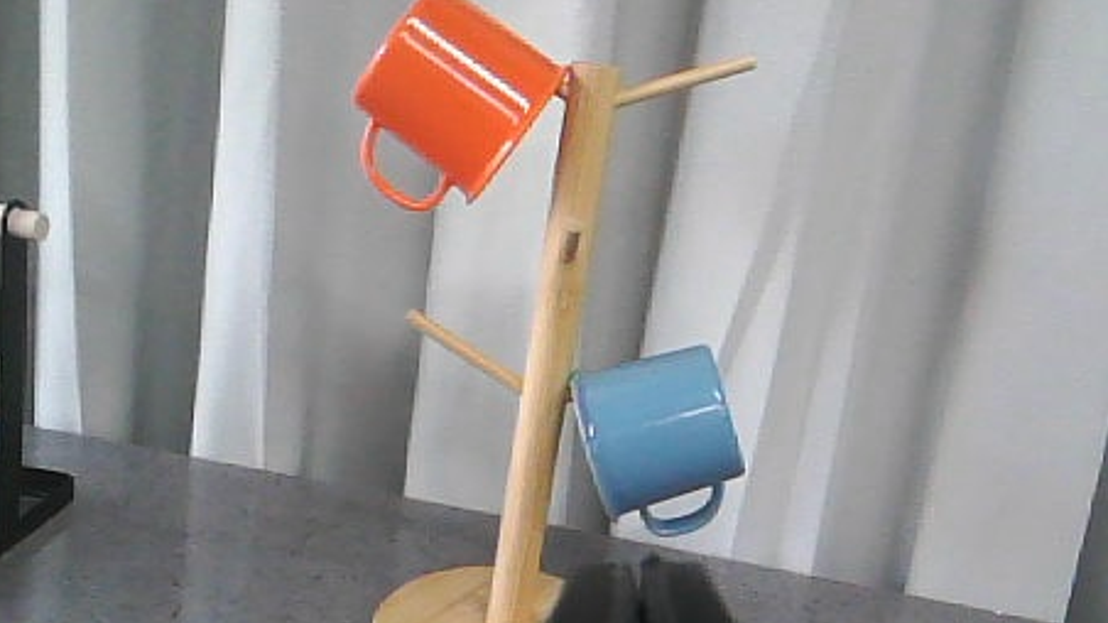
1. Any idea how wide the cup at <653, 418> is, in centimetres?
6.7 cm
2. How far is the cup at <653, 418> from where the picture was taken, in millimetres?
546 mm
